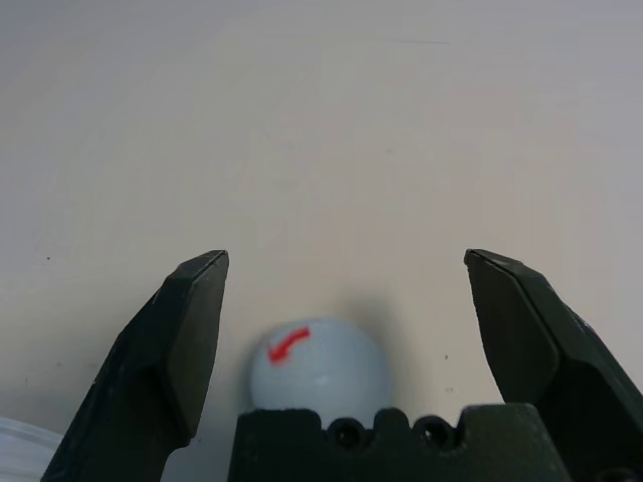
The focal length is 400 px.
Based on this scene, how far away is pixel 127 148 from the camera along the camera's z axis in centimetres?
26.6

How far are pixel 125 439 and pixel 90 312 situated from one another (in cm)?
13.4

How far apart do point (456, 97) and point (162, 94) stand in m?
0.22

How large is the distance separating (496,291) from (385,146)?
164mm

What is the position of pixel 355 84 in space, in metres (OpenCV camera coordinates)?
(0.031, -0.120, 0.304)

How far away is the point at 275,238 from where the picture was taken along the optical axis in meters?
0.20

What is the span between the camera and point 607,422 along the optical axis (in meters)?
0.07

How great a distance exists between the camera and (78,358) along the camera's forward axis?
6.53 inches

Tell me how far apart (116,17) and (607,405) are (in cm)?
52.4

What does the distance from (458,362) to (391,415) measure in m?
0.10

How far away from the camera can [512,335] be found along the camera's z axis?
9.4 centimetres

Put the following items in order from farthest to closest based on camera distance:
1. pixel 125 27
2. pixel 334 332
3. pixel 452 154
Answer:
1. pixel 125 27
2. pixel 452 154
3. pixel 334 332

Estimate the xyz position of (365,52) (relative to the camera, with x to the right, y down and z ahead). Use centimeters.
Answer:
(4.3, -16.2, 33.7)

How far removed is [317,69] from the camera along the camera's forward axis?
322 millimetres

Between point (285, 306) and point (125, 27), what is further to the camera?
point (125, 27)

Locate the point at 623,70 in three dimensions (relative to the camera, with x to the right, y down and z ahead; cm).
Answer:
(23.2, -12.8, 29.4)

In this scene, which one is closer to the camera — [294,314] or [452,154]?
[294,314]

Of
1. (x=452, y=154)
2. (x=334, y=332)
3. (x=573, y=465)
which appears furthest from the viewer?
(x=452, y=154)

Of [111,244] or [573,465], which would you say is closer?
[573,465]

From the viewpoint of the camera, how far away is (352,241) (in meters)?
0.20

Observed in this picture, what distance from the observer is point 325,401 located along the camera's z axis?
0.14 metres

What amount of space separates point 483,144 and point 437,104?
5.2 cm

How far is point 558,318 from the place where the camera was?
84 millimetres
